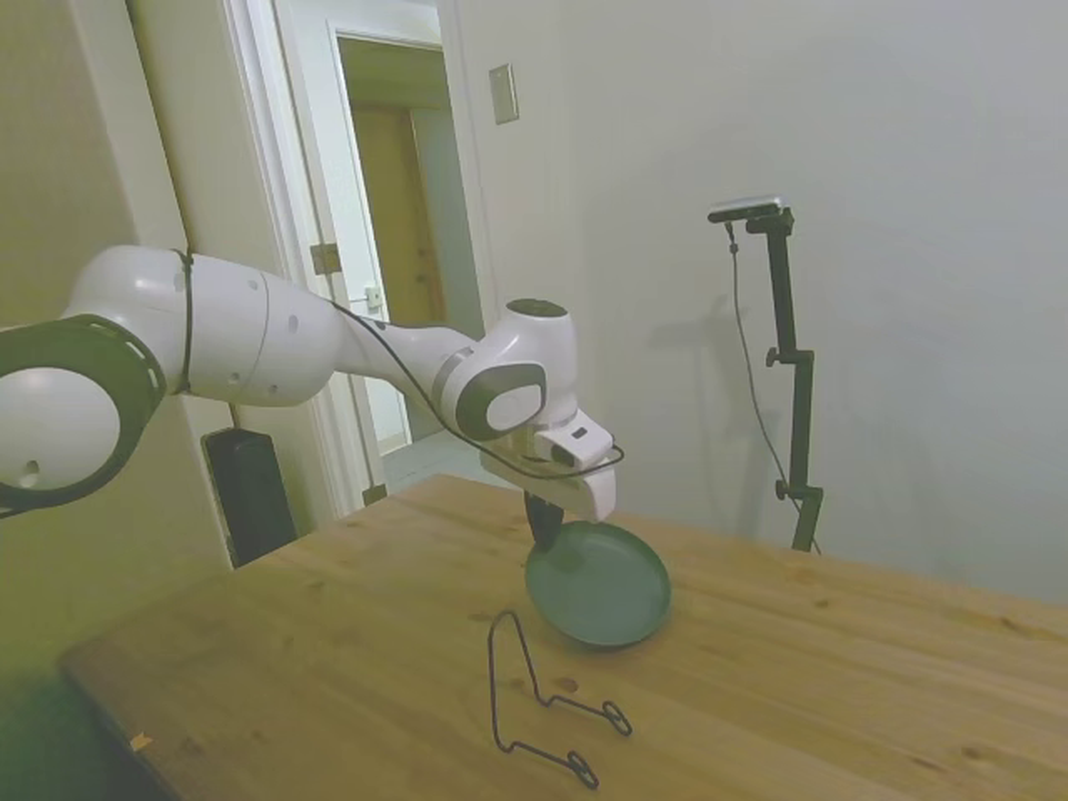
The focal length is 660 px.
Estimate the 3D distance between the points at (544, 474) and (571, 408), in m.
0.10
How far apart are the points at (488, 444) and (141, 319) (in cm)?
48.2
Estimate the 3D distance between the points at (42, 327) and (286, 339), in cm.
15.2
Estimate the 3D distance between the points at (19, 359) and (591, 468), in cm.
53.6
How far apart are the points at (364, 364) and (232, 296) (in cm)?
22.2
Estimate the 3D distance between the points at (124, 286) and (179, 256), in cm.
4.7
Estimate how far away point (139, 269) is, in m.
0.44
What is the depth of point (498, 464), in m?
0.86
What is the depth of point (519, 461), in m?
0.83
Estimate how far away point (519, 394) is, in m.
0.68
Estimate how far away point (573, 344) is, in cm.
72.5
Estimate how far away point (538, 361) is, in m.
0.70
